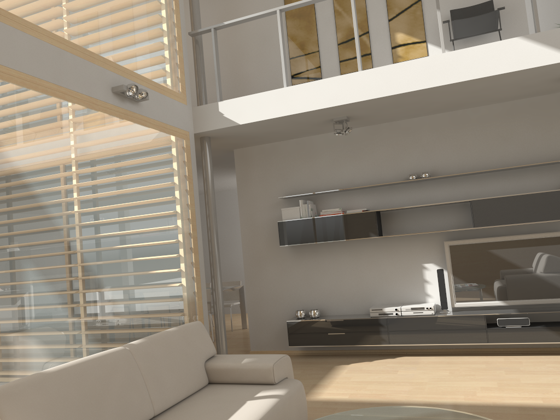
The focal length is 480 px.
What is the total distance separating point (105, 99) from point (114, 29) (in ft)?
2.32

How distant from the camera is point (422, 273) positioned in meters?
5.56

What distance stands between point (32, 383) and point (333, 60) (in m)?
5.00

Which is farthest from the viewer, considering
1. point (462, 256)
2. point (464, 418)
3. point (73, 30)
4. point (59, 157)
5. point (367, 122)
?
point (367, 122)

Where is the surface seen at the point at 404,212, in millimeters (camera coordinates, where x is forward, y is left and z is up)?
(5663, -1459, -29)

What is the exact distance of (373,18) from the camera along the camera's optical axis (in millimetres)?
5885

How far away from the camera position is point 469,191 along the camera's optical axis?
213 inches

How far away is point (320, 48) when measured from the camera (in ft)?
20.1

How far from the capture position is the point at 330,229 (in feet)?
18.6

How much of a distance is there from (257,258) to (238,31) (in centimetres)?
307

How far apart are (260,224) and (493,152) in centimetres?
290

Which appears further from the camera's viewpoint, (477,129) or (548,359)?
(477,129)

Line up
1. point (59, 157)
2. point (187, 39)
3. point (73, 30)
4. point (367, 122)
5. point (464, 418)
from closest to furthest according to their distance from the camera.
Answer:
point (464, 418)
point (59, 157)
point (73, 30)
point (367, 122)
point (187, 39)

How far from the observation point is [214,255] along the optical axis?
5.52 meters

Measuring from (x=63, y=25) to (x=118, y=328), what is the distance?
2437 millimetres

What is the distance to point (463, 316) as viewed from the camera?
5111 millimetres

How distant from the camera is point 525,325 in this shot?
4.91 meters

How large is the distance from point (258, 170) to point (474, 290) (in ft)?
9.75

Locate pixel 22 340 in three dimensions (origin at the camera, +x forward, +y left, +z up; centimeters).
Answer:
(311, 165, -84)

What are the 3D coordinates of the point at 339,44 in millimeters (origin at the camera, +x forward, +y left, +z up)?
(6019, -736, 2053)

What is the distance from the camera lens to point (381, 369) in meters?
4.99

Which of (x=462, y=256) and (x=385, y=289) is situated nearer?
(x=462, y=256)

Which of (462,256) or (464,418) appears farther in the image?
(462,256)
